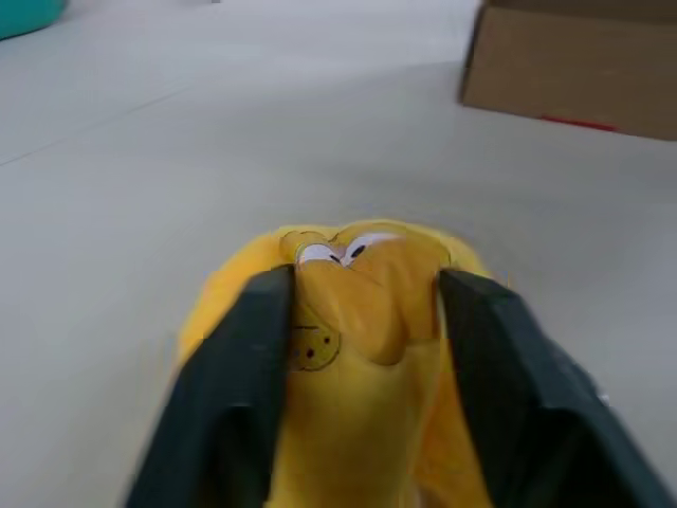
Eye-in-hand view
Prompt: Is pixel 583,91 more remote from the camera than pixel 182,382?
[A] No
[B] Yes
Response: [B] Yes

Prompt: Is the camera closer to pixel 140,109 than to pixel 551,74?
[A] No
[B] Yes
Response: [A] No

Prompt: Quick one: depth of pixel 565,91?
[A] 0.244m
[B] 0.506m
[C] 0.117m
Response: [A] 0.244m

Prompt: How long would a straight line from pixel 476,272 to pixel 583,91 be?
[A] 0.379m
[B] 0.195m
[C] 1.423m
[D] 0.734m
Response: [B] 0.195m

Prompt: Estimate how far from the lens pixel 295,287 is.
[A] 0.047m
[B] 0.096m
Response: [B] 0.096m

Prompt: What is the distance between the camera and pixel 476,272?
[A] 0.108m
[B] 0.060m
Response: [A] 0.108m

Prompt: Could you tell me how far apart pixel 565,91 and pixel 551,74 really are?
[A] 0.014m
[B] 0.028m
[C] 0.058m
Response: [A] 0.014m

